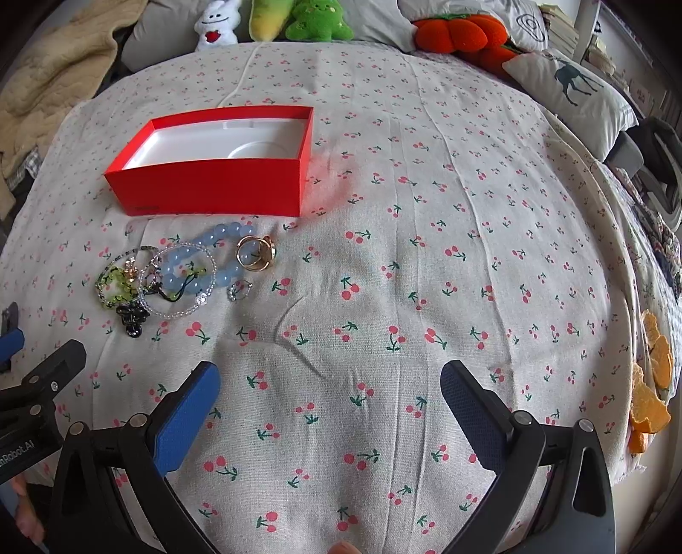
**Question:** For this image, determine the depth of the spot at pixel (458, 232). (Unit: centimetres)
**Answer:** ~20.5 cm

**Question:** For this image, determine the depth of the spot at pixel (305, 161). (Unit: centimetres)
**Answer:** ~19.3 cm

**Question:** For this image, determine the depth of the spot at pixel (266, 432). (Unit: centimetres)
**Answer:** ~12.5 cm

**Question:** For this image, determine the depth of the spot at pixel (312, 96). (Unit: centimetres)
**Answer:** ~29.0 cm

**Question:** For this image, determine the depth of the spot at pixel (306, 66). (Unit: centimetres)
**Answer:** ~31.9 cm

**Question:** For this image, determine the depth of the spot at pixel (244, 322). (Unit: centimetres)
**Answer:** ~16.0 cm

